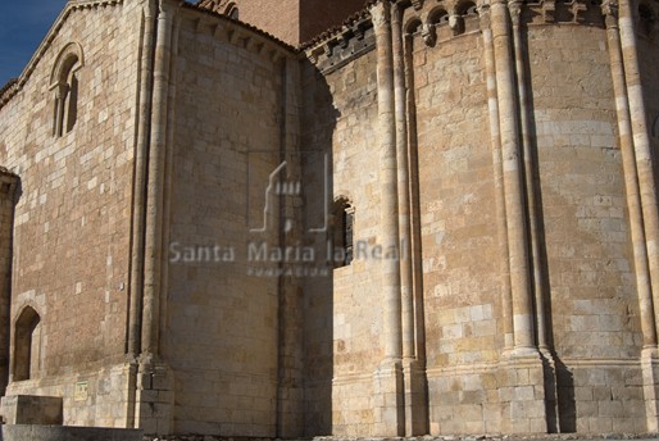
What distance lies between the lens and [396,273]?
1570cm

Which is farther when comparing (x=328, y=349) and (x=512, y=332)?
(x=328, y=349)

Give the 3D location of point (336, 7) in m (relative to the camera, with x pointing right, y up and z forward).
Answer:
(0.19, 6.09, 23.52)

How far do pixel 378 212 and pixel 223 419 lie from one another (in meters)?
5.15

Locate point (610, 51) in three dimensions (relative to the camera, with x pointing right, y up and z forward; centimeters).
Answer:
(531, 319, 1586)

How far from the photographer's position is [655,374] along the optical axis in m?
13.8

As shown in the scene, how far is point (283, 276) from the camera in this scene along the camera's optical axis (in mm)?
17818

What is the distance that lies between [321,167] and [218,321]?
14.1 ft

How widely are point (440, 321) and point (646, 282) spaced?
3582mm

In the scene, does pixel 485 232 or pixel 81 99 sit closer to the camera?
pixel 485 232

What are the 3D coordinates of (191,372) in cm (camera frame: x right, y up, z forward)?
(-267, -294, 1584)

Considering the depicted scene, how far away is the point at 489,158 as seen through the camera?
50.8 feet

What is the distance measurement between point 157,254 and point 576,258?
7695 mm

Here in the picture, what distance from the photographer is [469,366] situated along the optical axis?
14.6m

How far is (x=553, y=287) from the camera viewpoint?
14.4m

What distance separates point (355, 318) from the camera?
16583 millimetres

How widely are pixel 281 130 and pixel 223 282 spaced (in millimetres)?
4220

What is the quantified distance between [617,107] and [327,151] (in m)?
6.13

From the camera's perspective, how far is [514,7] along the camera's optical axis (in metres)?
15.9

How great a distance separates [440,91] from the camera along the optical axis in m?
16.4

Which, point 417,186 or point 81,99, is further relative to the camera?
point 81,99
